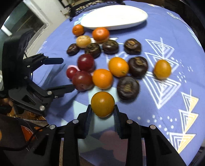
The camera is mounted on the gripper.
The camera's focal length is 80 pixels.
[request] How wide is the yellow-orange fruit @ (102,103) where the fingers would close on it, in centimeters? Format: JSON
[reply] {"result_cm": 3.5}
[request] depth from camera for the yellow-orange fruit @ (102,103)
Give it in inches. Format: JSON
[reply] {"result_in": 4.0}
